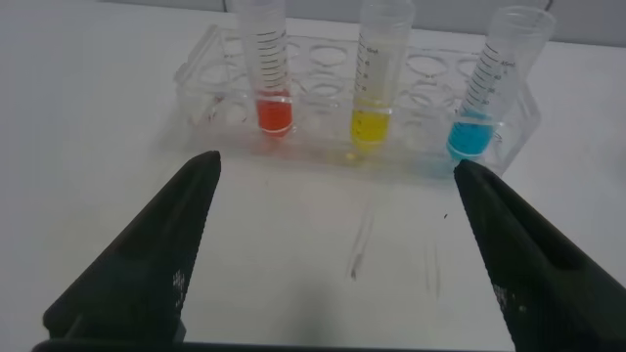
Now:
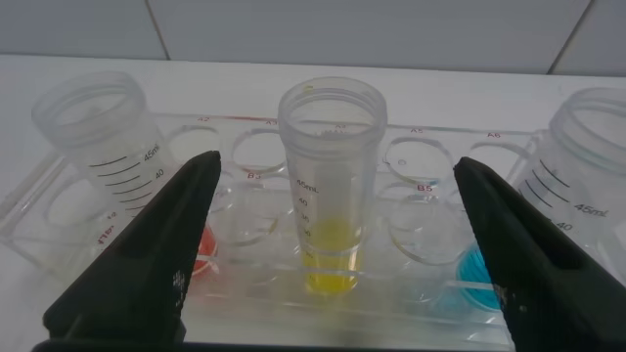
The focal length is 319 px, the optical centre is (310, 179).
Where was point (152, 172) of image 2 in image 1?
[281, 46]
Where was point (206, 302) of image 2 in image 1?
[279, 161]
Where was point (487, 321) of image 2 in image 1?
hidden
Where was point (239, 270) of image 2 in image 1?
[299, 144]
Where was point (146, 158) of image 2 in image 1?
[281, 36]
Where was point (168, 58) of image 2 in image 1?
[225, 10]
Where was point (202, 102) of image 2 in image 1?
hidden
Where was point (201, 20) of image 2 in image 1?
out of view
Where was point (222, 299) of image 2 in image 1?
[289, 160]
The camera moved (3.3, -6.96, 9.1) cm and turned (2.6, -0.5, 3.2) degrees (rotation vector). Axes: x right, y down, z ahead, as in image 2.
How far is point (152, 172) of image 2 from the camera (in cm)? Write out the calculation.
In image 1: (281, 46)
Lens distortion: small
Corrected for the turn = (281, 46) rotated by (-2.6, 0.5, -3.2) degrees = (277, 64)
Parallax in x = 277 - 152 = 125 px
Pixels from centre = 277 - 310 = -33 px
Depth = (focal length · move right - pixels from centre · move ahead) / parallax = (319 · 3.3 - (-33) · 9.1) / 125 = (1052.7 - (-300.3)) / 125 = 1353 / 125 = 10.8 cm
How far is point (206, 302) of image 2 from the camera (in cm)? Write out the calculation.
In image 1: (279, 161)
Lens distortion: small
Corrected for the turn = (279, 161) rotated by (-2.6, 0.5, -3.2) degrees = (281, 177)
Parallax in y = 177 - 302 = -125 px
Pixels from centre = 177 - 179 = -2 px
Depth = (focal length · move down - pixels from centre · move ahead) / parallax = (319 · (-6.96) - (-2) · 9.1) / (-125) = (-2220.24 - (-18.2)) / (-125) = -2202.04 / (-125) = 17.6 cm
